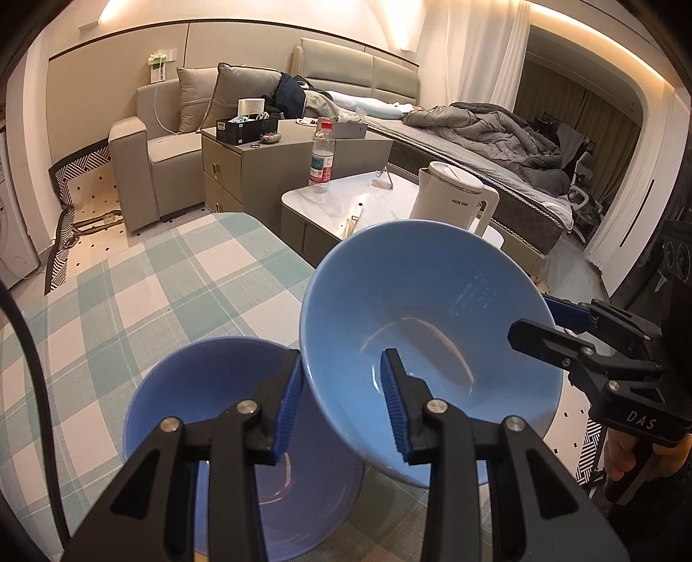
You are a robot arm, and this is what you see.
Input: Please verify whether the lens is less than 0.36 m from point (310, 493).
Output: yes
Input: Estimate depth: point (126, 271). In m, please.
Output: 0.322 m or so.
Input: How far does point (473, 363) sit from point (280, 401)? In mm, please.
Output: Roughly 157 mm in a straight line.
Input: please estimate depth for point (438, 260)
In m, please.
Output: 0.189 m from the camera.
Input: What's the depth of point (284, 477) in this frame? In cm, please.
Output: Roughly 18.2 cm from the viewpoint.
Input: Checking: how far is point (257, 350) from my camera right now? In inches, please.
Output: That's 7.8 in.
